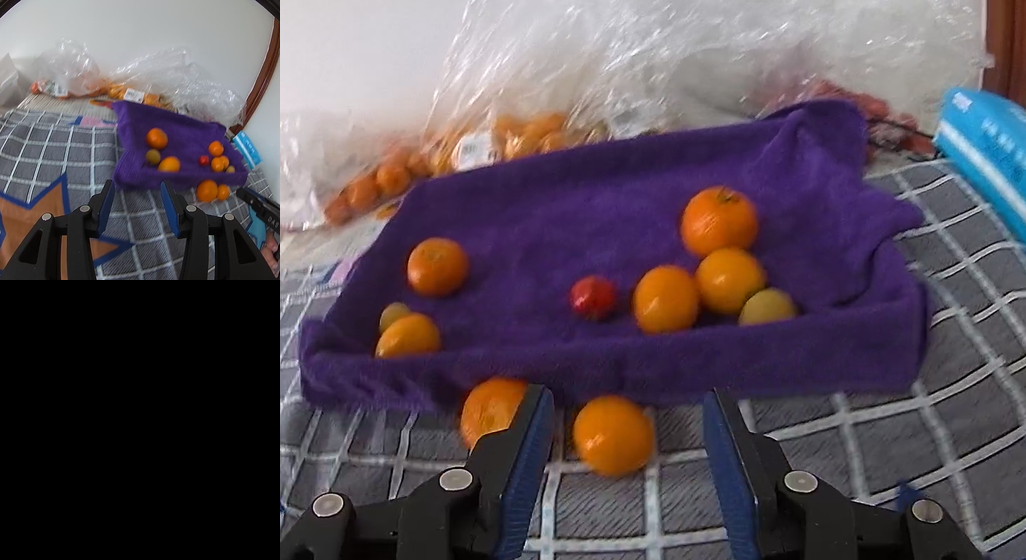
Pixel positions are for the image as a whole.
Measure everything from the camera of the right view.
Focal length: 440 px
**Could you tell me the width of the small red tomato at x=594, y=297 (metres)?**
0.025

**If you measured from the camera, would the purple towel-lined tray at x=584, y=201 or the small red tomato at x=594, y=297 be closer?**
small red tomato

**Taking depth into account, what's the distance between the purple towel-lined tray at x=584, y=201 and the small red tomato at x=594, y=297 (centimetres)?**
12.4

